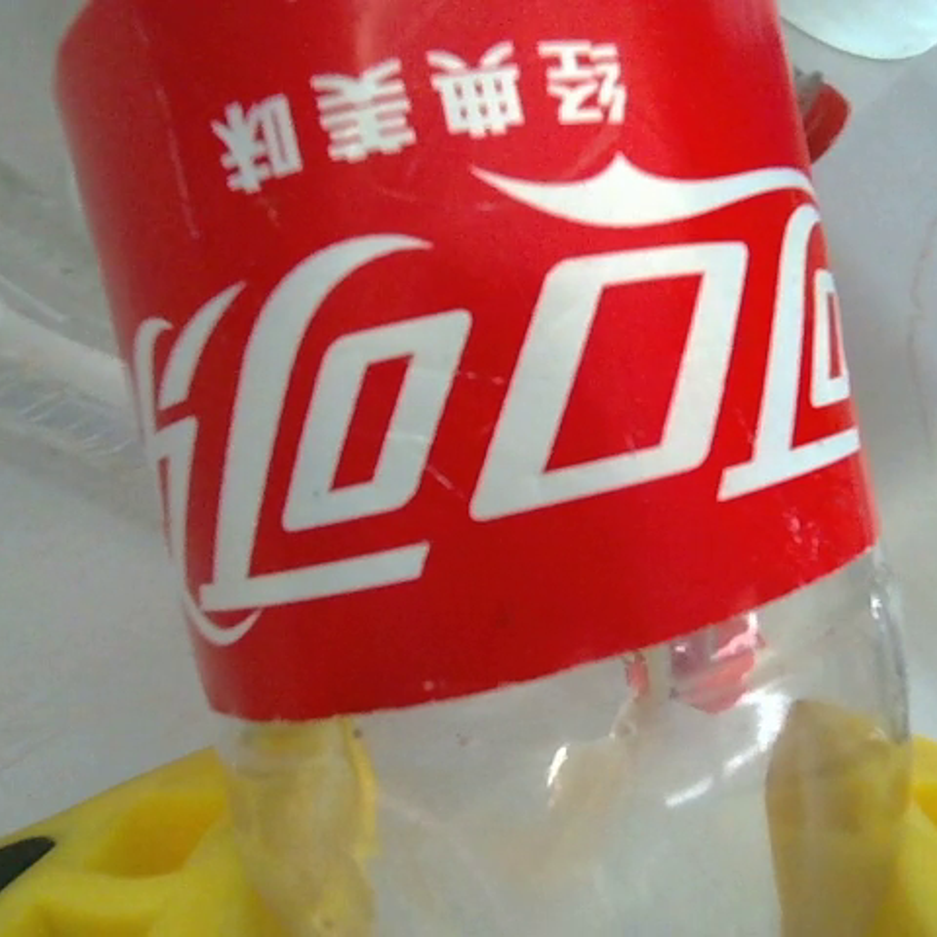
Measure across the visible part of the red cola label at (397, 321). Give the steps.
Physical span ≈ 6.2 cm
Edge pixels: (132, 378), (820, 232)
Apparent span = √((820 - 132)² + (378 - 232)²) = 703 px
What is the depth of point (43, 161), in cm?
20.4
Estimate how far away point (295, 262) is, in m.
0.057
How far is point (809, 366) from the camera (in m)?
0.064
